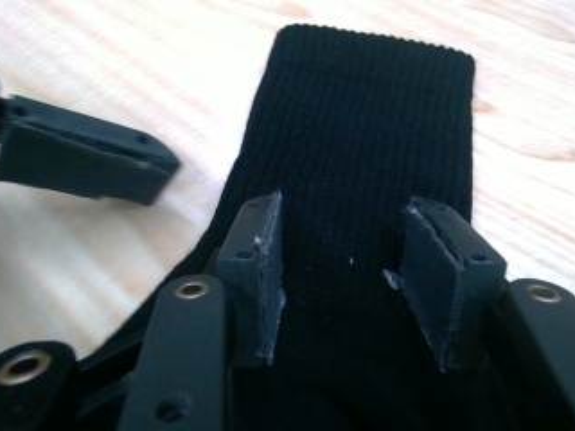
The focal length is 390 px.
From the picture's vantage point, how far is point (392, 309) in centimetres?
9.2

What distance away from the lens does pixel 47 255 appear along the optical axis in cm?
11.7

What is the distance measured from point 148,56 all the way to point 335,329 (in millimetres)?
128

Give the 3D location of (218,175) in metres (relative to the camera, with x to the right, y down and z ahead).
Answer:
(-0.022, -0.013, 0.127)

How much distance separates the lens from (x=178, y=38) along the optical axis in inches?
6.31

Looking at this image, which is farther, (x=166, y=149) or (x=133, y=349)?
(x=166, y=149)

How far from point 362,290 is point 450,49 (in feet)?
0.354

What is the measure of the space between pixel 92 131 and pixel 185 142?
36mm

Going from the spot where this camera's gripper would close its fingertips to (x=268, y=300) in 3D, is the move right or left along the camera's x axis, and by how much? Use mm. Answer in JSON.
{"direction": "left", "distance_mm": 20}

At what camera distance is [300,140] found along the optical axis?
0.393 feet

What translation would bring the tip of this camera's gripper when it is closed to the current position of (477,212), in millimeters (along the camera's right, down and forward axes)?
(43, -7, 6)

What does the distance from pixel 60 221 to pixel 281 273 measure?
0.074 meters

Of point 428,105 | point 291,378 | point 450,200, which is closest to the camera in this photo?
point 291,378

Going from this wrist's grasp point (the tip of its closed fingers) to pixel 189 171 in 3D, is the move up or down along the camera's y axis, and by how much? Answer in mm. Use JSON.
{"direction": "up", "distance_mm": 21}

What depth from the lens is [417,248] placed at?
0.277ft

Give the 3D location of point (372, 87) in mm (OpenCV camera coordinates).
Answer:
(30, -45, 134)

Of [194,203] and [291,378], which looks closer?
[291,378]

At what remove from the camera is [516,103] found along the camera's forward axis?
138 millimetres

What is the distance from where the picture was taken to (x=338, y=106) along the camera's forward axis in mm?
129

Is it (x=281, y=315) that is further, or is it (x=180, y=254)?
(x=180, y=254)

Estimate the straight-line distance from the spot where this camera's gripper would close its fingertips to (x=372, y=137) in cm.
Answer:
3.4

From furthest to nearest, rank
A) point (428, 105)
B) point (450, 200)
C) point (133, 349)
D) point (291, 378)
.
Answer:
point (428, 105) > point (450, 200) > point (291, 378) > point (133, 349)

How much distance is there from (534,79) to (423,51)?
4.5 centimetres

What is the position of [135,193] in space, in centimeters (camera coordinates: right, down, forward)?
(-4.4, -0.6, 11.6)

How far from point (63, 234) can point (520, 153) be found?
14.8 centimetres

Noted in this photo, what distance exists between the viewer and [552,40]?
15.4 cm

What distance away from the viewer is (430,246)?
0.256 ft
